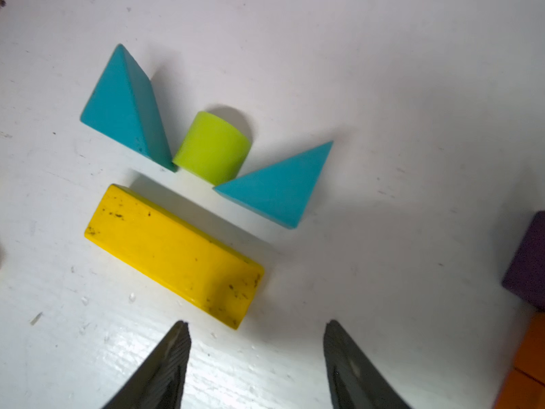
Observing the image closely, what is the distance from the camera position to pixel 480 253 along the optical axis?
128 millimetres

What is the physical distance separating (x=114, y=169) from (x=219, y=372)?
0.12 metres

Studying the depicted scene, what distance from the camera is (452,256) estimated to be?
0.13m

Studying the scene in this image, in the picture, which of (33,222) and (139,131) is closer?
(139,131)

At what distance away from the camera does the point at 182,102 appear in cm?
13.2

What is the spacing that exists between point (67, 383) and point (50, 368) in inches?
0.50

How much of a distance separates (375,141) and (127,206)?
13.7 cm

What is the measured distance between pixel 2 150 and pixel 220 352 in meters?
0.17

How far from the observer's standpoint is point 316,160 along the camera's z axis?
101mm

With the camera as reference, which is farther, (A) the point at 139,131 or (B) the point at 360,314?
(B) the point at 360,314

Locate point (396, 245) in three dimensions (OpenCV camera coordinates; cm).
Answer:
(6.6, 2.0, 12.8)

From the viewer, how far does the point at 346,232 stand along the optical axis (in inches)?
5.03

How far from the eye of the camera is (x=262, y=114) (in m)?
0.13

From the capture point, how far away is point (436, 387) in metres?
0.12

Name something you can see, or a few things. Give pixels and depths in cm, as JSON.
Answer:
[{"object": "yellow bar", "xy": [176, 255], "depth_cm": 11.1}, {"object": "lime-green block", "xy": [213, 146], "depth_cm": 11.4}]

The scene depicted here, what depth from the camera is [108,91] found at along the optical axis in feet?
0.34

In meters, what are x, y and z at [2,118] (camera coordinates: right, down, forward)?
(-0.168, -0.050, 0.130)
